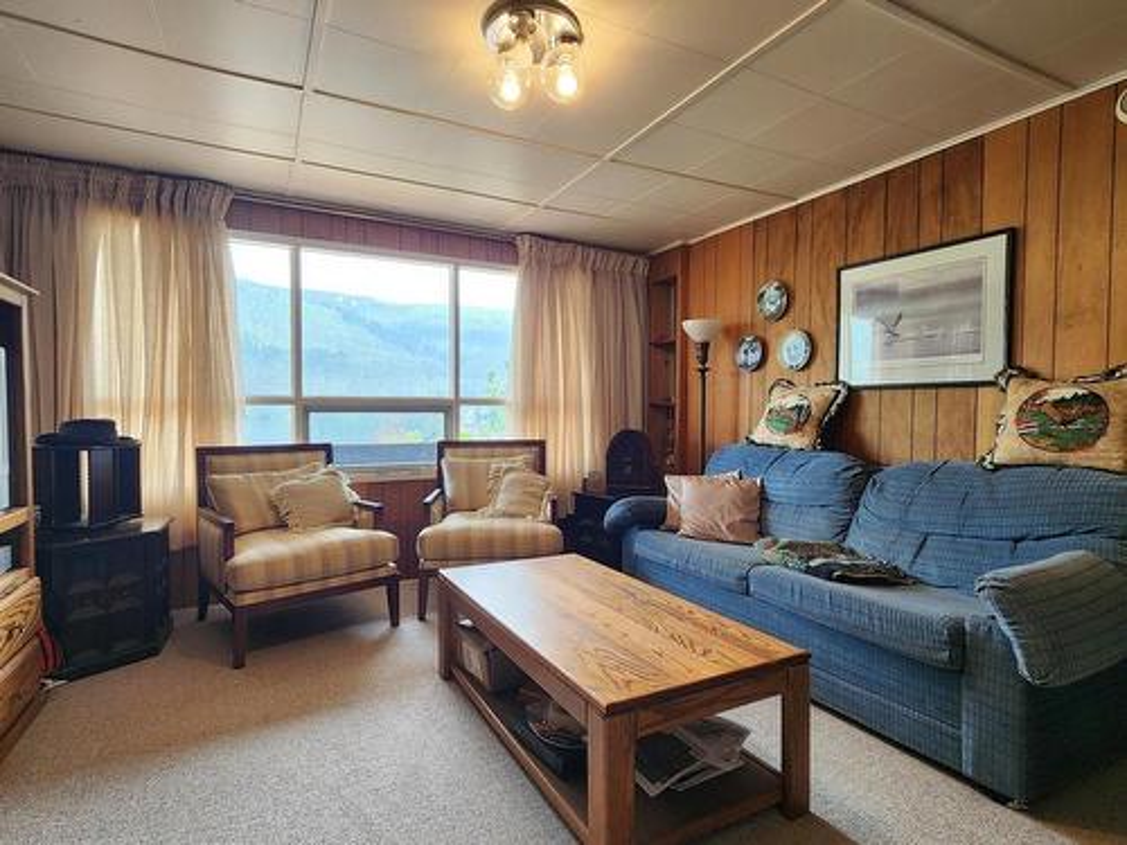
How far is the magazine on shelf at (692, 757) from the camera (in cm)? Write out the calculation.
Edges: (635, 771), (748, 737)
True span ≈ 32.6 cm
Span in the image = √((748 - 635)² + (771 - 737)²) = 118 px
Focal length ≈ 590 px
Distance from the camera = focal length × true span / span in the image = 590 × 32.6 / 118 = 163.0 cm
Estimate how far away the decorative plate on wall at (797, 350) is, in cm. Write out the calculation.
Edges: (795, 328), (795, 371)
True span ≈ 24.6 cm
Span in the image = 371 - 328 = 43 px
Distance from the camera = focal length × true span / span in the image = 590 × 24.6 / 43 = 337.5 cm
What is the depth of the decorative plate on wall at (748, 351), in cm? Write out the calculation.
Edges: (750, 334), (750, 372)
True span ≈ 24.1 cm
Span in the image = 372 - 334 = 38 px
Distance from the camera = focal length × true span / span in the image = 590 × 24.1 / 38 = 374.2 cm
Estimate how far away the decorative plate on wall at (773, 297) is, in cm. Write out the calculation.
Edges: (773, 279), (773, 322)
True span ≈ 25.4 cm
Span in the image = 322 - 279 = 43 px
Distance from the camera = focal length × true span / span in the image = 590 × 25.4 / 43 = 348.5 cm
